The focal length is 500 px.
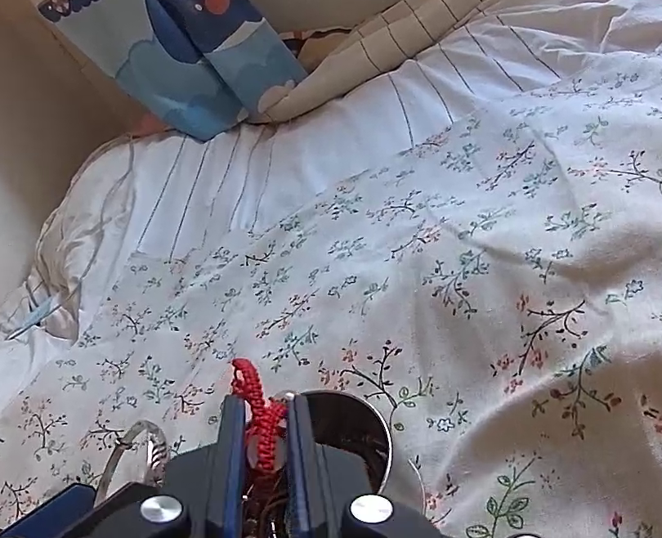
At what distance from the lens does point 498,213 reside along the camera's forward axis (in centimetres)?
33.6

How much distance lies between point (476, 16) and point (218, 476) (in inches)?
31.28

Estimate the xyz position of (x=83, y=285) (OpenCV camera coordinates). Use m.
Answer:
(-0.357, 0.022, 0.669)

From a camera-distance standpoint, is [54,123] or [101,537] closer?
[101,537]

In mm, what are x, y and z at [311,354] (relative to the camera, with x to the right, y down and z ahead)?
(-13, 58, 340)

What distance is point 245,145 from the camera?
34.98 inches

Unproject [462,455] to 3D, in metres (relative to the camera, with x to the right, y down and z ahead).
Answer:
(0.065, 0.087, 0.224)

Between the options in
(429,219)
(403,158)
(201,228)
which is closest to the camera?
(429,219)

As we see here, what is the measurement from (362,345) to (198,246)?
0.44 m

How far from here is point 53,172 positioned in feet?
3.31

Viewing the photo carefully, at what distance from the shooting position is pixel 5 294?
0.82 metres

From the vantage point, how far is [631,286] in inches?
8.40

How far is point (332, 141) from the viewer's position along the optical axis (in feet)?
2.36

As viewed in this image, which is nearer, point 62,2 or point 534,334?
point 534,334

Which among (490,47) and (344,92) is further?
(344,92)

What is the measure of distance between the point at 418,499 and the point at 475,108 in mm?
422

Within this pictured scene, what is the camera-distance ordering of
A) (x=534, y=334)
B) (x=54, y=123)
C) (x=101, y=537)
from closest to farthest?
(x=101, y=537)
(x=534, y=334)
(x=54, y=123)

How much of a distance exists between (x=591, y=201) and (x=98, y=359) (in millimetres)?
527

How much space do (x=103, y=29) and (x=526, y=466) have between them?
104.7 centimetres

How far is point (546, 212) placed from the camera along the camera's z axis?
30.2 cm

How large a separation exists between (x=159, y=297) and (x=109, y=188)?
0.30 meters

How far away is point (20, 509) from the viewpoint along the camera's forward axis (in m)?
0.35

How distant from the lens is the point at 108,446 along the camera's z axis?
374 millimetres
